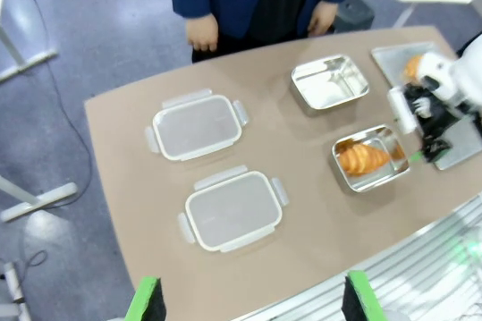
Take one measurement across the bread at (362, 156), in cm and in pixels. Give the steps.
Actual span ≈ 7.3 cm
Edge pixels: (356, 144), (370, 172)
Span in pixels = √((370 − 356)² + (172 − 144)²) = 31 px
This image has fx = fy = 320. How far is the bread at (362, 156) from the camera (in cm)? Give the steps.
Distance from the camera = focal length × actual span / span in pixels = 320 × 7.3 / 31 = 75.4 cm
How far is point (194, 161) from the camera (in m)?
0.700
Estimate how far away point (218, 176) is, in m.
0.697
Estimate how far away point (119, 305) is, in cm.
139.7
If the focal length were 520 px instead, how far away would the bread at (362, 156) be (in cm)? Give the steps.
Distance from the camera = focal length × actual span / span in pixels = 520 × 7.3 / 31 = 122.5 cm
